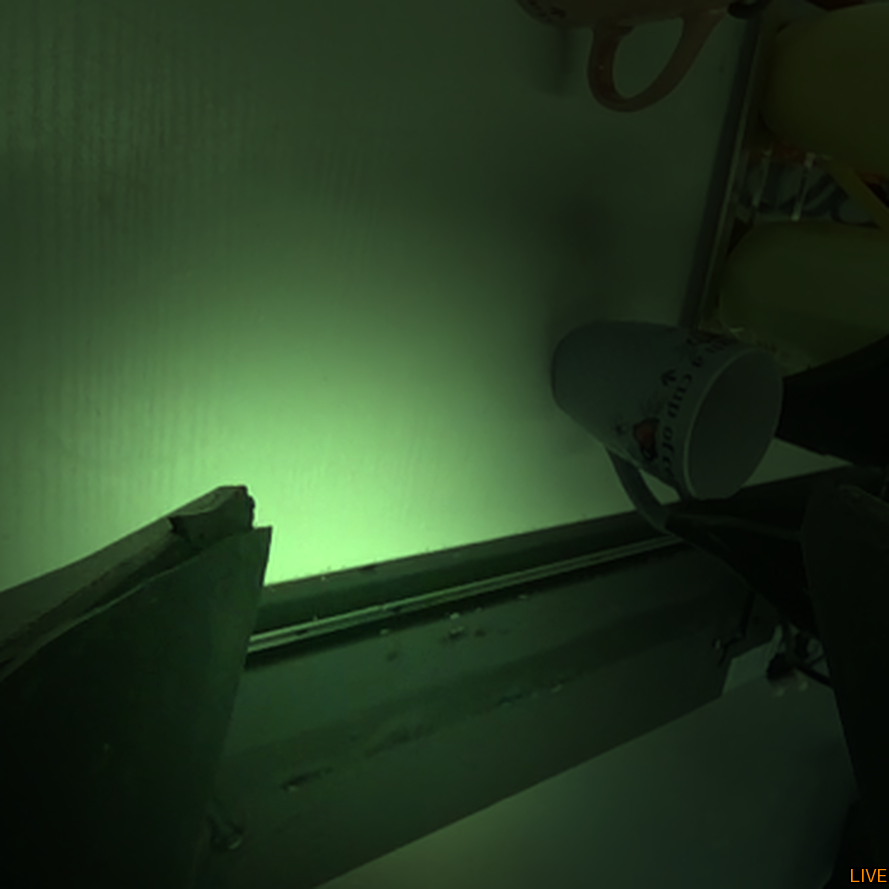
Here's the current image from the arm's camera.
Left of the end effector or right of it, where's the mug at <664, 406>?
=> Right
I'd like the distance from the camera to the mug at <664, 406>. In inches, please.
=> 14.8 inches
